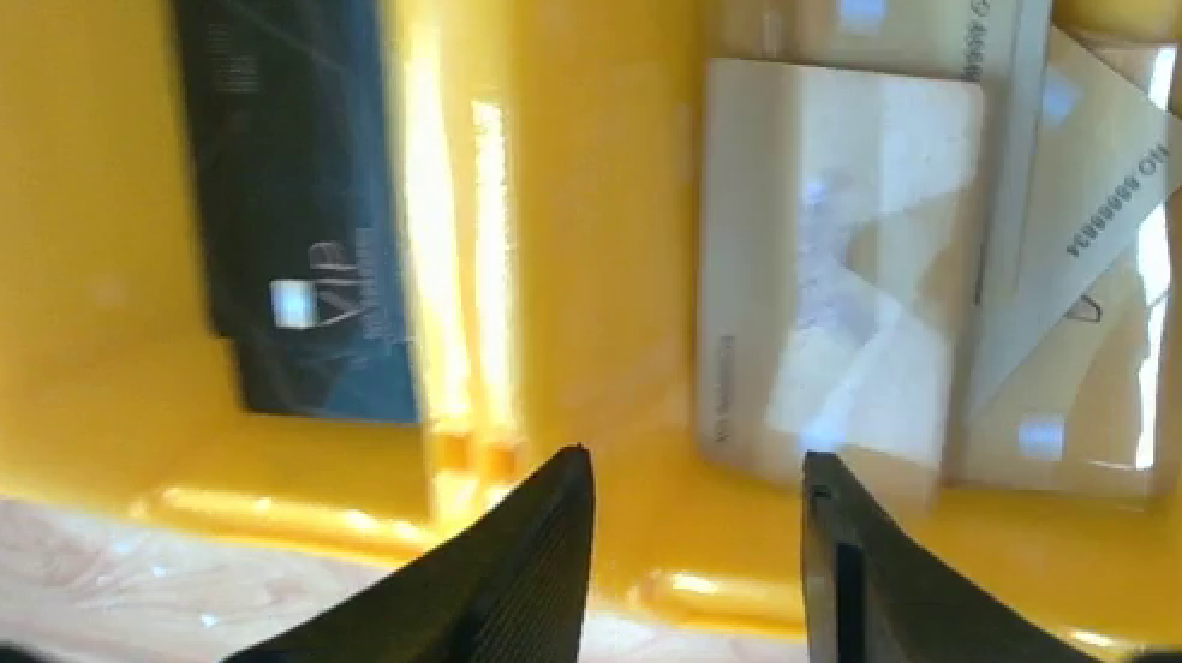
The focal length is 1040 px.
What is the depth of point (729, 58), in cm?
19.9
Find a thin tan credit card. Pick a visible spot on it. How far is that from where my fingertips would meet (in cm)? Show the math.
Where the fingertips would meet: at (698, 476), depth ≈ 14.9 cm
Thin tan credit card: at (844, 147), depth ≈ 19.6 cm
Forward = object depth − fingertip depth = 19.6 − 14.9 = 4.7 cm
Right of the fingertips ≈ 2.6 cm
Down from the fingertips ≈ -5.6 cm
Straight-line distance = √(forward² + right² + down²) = √(4.7² + 2.6² + (-5.6)²) = 7.8 cm
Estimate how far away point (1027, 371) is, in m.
0.201
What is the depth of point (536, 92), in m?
0.148
